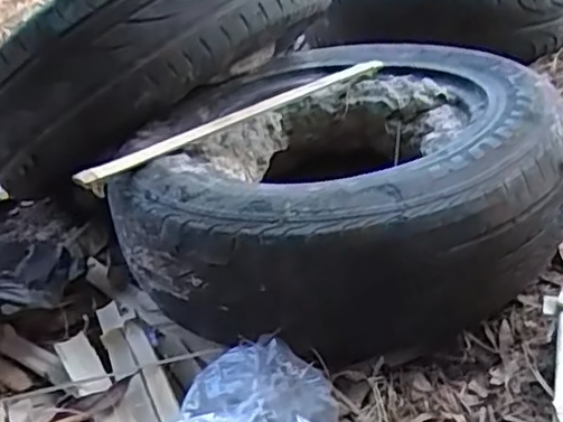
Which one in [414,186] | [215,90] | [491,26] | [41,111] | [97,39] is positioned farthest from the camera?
[491,26]

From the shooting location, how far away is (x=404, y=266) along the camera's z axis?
0.694 metres

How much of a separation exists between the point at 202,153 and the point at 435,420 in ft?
1.385

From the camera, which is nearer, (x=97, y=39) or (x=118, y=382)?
(x=118, y=382)

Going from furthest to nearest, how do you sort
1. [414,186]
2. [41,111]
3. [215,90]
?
[215,90] > [41,111] > [414,186]

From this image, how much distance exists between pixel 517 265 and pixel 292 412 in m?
0.285

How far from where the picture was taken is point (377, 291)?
2.331ft

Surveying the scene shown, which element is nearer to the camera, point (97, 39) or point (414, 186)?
point (414, 186)

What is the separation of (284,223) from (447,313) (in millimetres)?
210

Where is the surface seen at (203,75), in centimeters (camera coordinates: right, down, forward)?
(-10.4, -18.0, 92.2)

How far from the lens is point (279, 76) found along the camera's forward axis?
1.075 meters

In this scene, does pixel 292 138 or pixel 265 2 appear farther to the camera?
pixel 292 138

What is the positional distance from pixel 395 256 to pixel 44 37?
517 millimetres

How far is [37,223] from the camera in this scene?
1.189 m

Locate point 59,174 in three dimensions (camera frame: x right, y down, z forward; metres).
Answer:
(-0.305, -0.051, 0.958)

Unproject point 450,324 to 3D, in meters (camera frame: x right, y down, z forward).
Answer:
(0.183, 0.122, 0.735)

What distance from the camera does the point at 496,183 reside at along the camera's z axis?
2.256 ft

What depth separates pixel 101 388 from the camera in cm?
73.6

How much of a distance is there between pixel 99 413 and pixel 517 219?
47.0 centimetres

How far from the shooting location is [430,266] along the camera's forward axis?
0.697m

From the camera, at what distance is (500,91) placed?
2.837 ft

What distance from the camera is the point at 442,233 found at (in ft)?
2.188

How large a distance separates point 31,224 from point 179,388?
568mm
